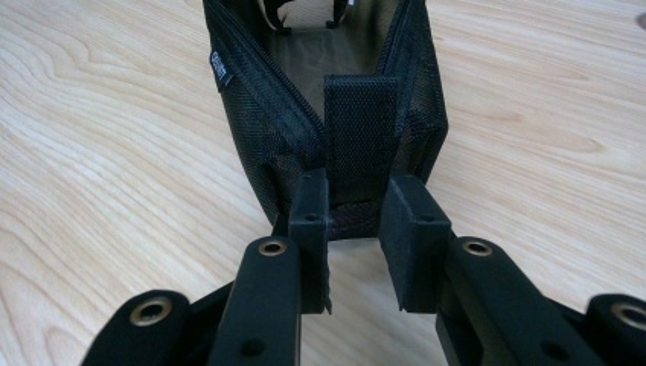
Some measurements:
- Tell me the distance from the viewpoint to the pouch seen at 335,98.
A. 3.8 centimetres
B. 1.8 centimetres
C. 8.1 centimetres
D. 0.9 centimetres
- C
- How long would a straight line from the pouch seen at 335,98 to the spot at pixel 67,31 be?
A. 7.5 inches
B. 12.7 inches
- B
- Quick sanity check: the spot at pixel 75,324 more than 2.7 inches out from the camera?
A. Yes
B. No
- A
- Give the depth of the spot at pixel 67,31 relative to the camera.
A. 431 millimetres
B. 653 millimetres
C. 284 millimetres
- C
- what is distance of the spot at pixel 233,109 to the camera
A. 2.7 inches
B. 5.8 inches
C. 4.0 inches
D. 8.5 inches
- C
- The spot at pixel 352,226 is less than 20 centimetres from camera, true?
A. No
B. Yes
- B
